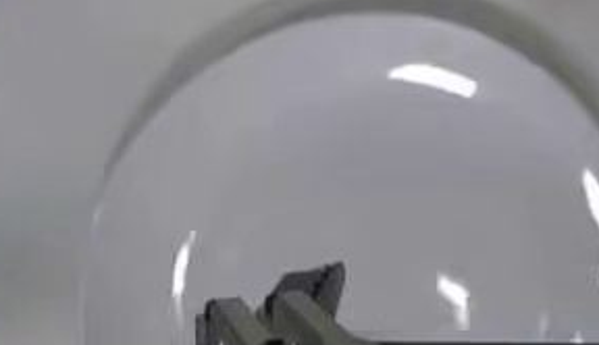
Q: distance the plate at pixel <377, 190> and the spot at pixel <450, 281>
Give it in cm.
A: Roughly 6.9cm in a straight line.
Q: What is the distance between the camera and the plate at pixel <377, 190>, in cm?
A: Around 39.4cm.
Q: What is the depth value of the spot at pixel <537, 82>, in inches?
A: Approximately 14.3in.
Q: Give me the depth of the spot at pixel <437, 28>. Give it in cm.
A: Estimated at 36.3cm.
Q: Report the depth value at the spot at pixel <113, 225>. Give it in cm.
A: That's 39.0cm.
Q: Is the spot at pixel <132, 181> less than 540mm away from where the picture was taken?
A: yes
